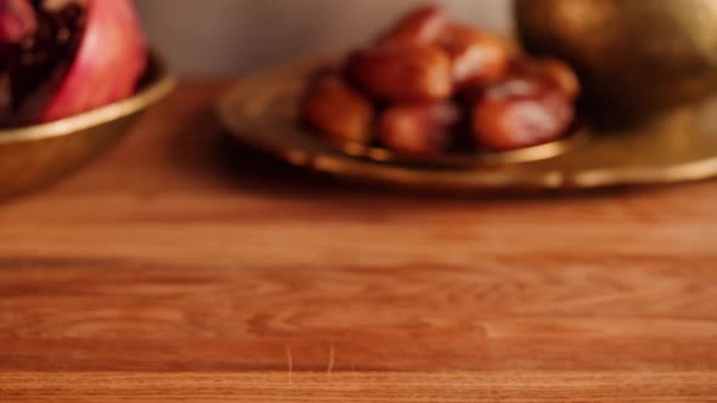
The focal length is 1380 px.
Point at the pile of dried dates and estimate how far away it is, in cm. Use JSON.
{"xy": [441, 92], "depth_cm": 52.7}
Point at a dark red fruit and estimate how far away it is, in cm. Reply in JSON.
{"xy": [402, 73], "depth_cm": 52.5}
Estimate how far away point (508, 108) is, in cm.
51.7
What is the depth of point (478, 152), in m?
0.523
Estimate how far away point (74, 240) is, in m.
0.478
